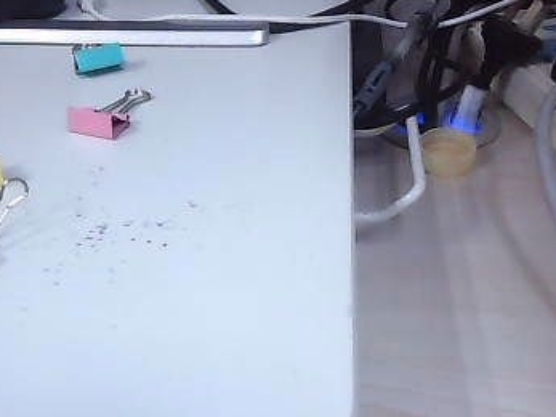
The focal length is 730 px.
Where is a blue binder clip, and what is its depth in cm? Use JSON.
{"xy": [93, 58], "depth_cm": 39.9}
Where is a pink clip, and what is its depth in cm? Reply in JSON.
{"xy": [103, 122], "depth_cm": 34.2}
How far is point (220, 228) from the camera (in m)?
0.281
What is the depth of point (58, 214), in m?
0.295
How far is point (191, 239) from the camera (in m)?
0.277
